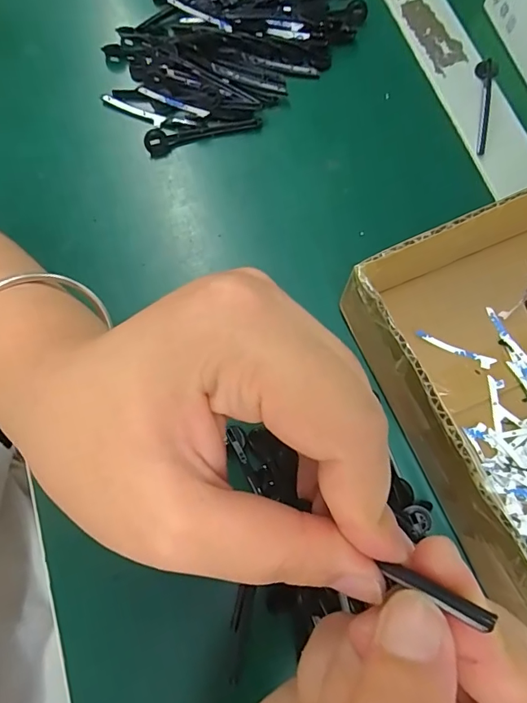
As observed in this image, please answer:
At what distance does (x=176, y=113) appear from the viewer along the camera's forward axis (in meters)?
0.289

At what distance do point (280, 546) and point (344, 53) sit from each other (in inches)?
12.52

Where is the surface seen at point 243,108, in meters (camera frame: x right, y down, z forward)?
(-0.013, -0.155, 0.288)

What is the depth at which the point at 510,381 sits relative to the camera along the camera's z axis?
23.8 cm

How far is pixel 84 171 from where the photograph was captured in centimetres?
29.2

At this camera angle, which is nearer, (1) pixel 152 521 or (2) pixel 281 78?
(1) pixel 152 521

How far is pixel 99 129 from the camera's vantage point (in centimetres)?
29.6

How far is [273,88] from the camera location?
0.291m

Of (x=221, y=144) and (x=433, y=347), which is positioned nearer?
(x=433, y=347)

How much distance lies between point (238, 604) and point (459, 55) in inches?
14.32

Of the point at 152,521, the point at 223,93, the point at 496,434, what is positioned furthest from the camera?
the point at 223,93

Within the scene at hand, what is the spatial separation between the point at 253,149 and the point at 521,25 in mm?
194

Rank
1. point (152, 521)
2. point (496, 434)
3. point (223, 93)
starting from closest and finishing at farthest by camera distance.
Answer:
1. point (152, 521)
2. point (496, 434)
3. point (223, 93)

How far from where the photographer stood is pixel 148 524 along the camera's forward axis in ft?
0.338

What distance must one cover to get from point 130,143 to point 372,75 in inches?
6.47

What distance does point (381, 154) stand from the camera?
0.286 meters

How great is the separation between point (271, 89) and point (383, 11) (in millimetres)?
107

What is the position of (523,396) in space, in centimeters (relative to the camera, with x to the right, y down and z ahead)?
(13.7, 2.4, 23.7)

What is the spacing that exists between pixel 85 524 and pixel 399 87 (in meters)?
0.313

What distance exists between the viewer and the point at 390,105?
293mm

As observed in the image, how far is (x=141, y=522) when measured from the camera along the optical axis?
10.3cm

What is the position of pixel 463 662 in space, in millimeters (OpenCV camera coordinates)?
(43, 67, 97)

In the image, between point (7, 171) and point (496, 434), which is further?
point (7, 171)
